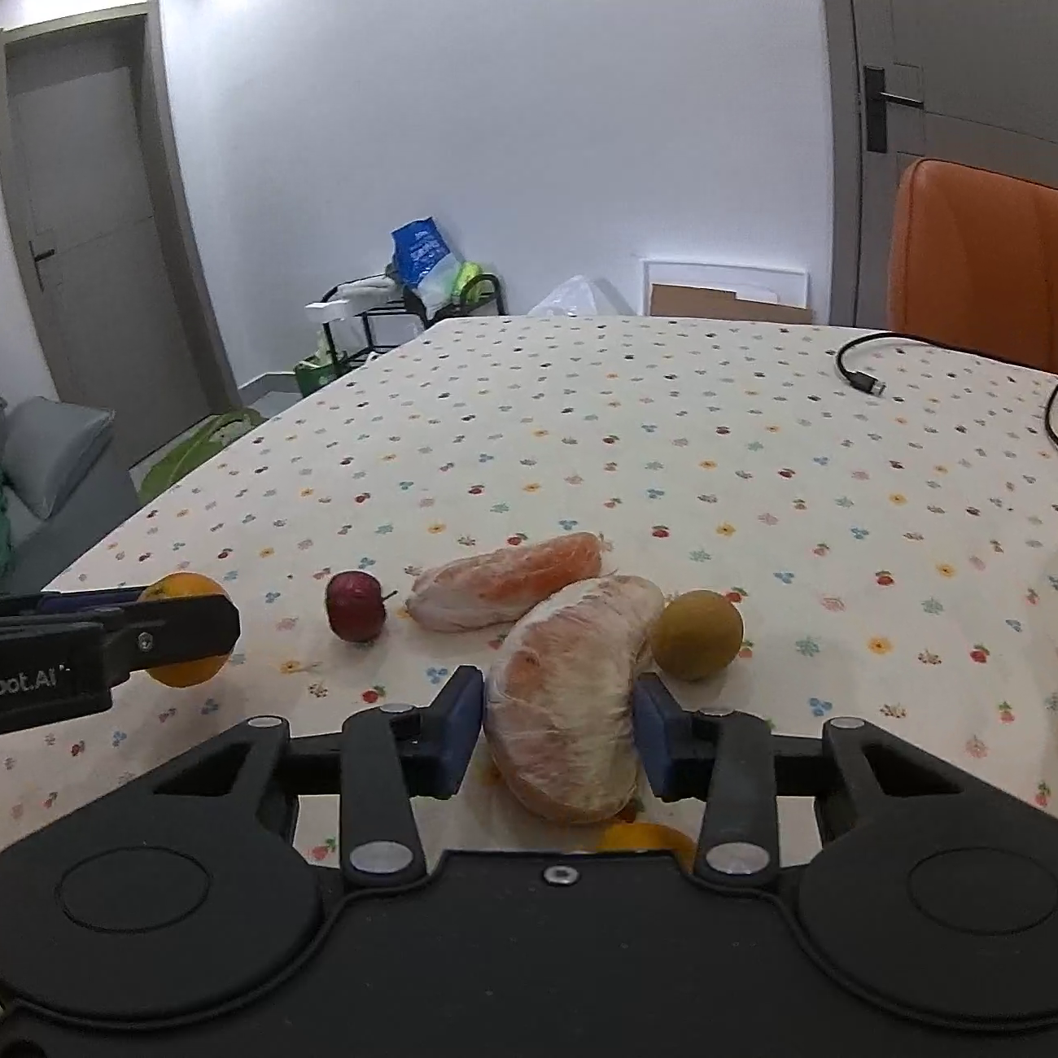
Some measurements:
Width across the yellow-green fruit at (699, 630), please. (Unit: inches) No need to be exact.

Width-wise, the yellow-green fruit at (699, 630) comes in at 1 inch.

